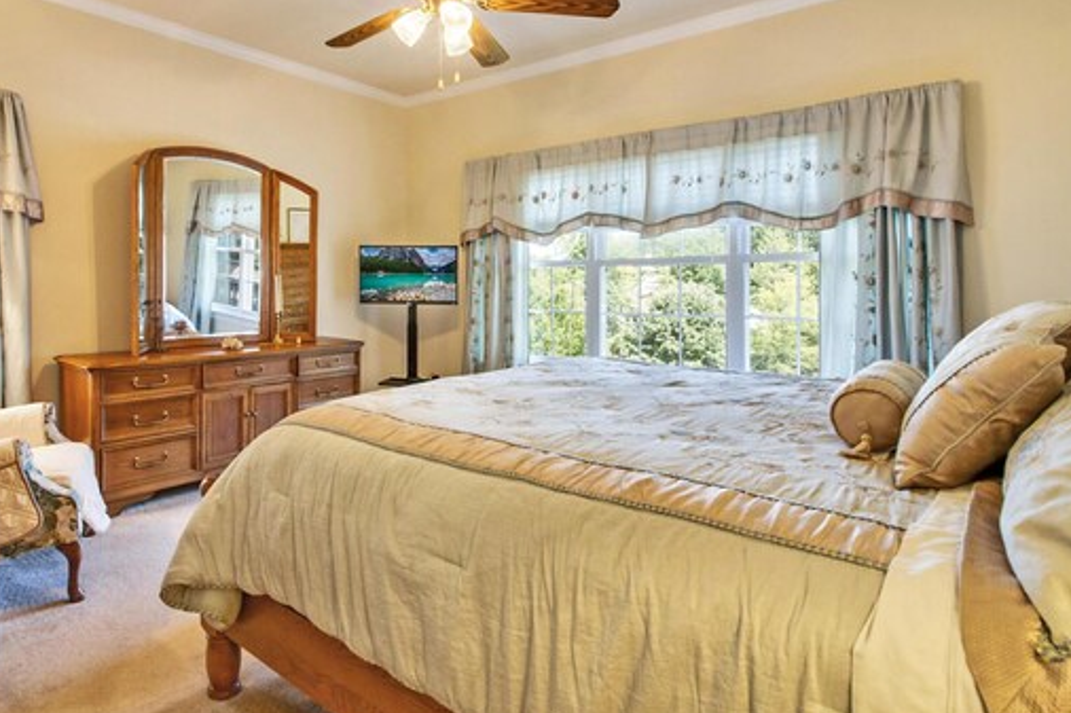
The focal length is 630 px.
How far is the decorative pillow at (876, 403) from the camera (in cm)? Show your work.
Opposite edges: (890, 360), (848, 457)
True size ≈ 25.2 cm
Size in pixels = √((890 - 848)² + (457 - 360)²) = 106 px
Depth = focal length × true size / size in pixels = 630 × 25.2 / 106 = 149.8 cm
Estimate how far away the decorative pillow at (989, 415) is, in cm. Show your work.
Opposite edges: (894, 480), (1066, 349)
True size ≈ 40.6 cm
Size in pixels = √((1066 - 894)² + (480 - 349)²) = 216 px
Depth = focal length × true size / size in pixels = 630 × 40.6 / 216 = 118.4 cm
